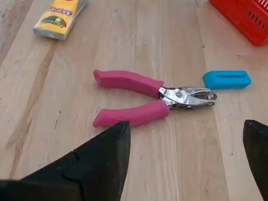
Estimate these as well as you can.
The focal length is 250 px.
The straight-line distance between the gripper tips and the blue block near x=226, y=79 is 20.6 cm.
